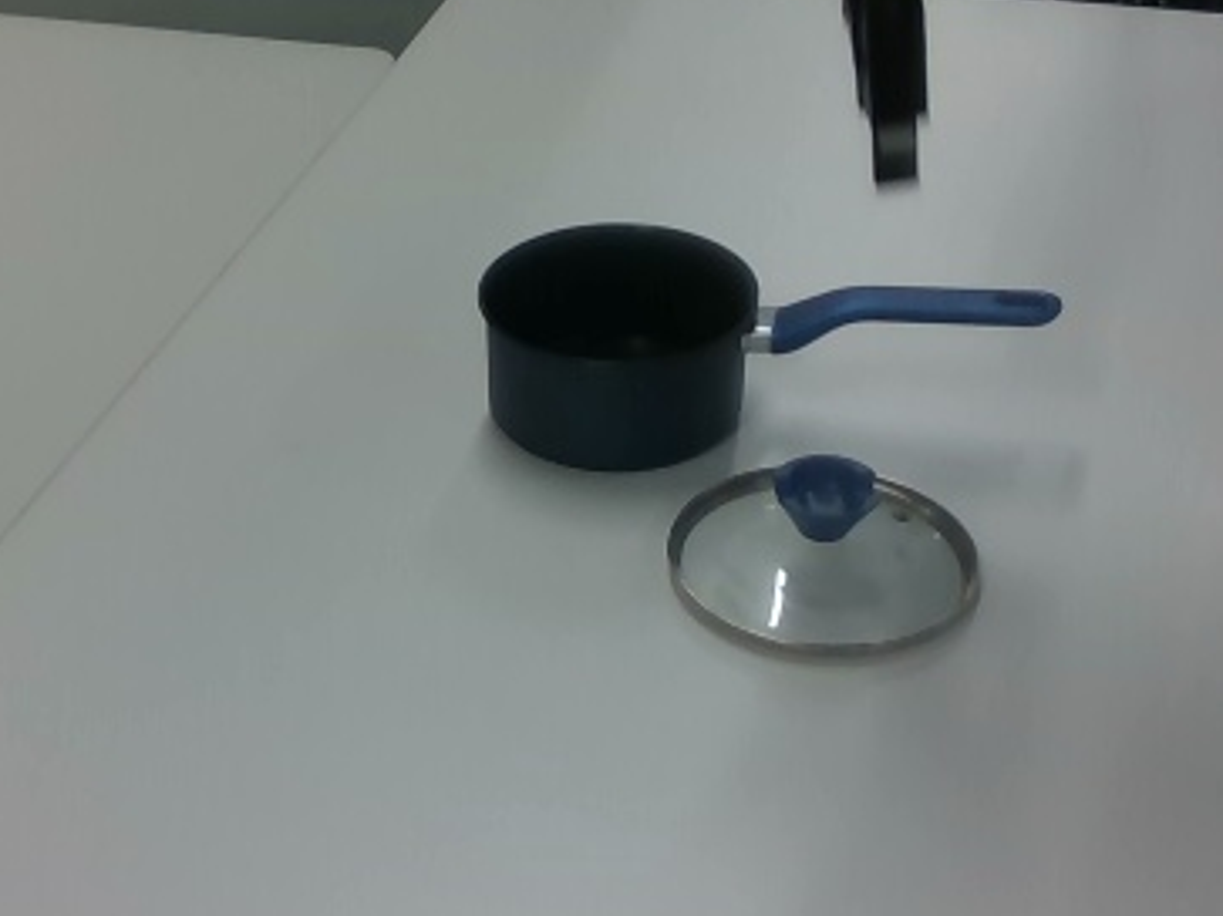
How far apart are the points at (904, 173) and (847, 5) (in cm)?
8.8
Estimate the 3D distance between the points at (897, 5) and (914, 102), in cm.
4.8
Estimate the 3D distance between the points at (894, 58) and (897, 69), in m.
0.005
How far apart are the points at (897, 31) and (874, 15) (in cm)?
1.4
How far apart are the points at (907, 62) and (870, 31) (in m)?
0.02
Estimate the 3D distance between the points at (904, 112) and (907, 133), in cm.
2.6
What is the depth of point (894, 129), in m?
1.01
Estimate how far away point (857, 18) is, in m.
1.01
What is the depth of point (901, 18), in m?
0.97
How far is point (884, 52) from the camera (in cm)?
98.2
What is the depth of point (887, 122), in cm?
99.5
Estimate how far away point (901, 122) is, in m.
1.00
